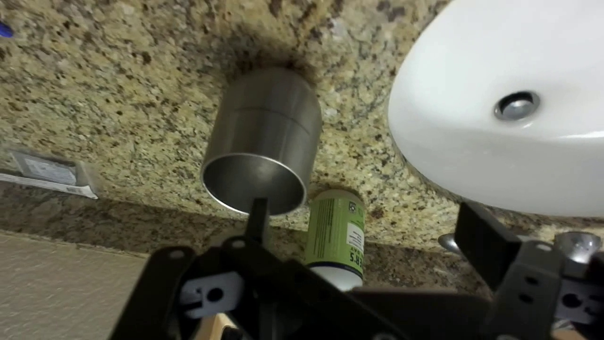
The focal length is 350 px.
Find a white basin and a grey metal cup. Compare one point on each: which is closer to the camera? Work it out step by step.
White basin: at (500, 47), depth ≈ 26.8 cm
Grey metal cup: at (261, 152), depth ≈ 23.2 cm
Comparison: 23.2 < 26.8
Closer: grey metal cup
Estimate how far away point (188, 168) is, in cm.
45.1
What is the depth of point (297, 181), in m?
0.26
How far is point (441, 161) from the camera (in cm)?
39.1
